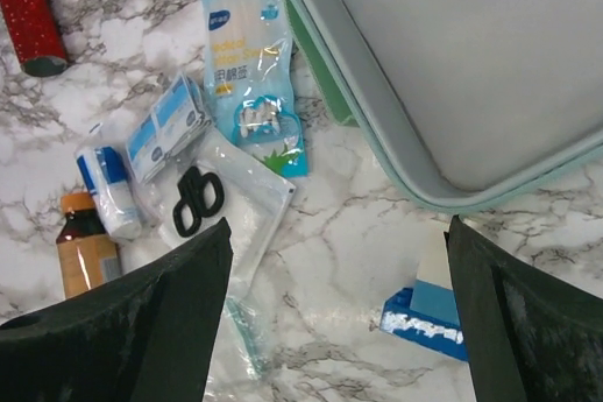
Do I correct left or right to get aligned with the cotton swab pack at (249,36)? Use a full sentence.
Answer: The cotton swab pack at (249,36) lies to the gripper's left.
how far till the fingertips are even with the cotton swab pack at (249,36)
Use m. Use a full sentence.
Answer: The remaining forward travel before the fingers are even with the cotton swab pack at (249,36) is 0.222 meters.
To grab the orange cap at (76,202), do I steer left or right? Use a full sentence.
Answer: To bring the tool in line with the orange cap at (76,202), nudge it left.
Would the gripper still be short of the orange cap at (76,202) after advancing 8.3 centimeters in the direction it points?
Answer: Yes.
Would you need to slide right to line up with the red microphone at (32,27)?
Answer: No.
